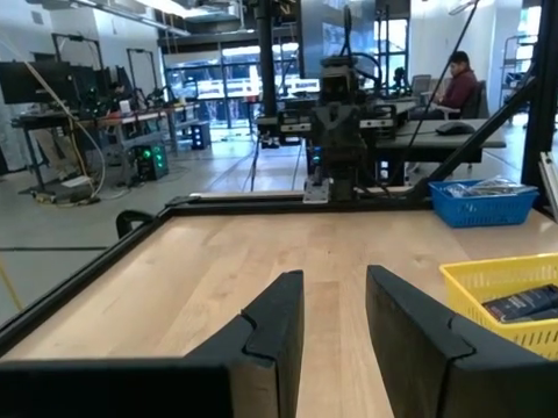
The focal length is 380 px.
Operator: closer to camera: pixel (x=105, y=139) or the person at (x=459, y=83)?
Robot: The nearer one is the person at (x=459, y=83).
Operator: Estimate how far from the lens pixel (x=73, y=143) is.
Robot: That's 13.9 ft.
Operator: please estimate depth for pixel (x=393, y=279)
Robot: Its depth is about 0.3 ft.
